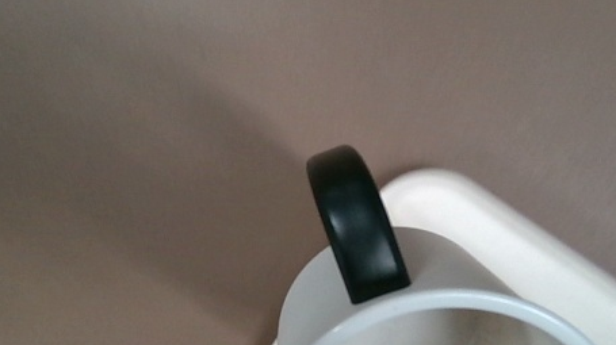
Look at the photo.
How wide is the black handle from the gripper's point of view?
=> 1.5 cm
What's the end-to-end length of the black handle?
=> 3.8 cm
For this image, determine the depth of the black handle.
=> 12.5 cm
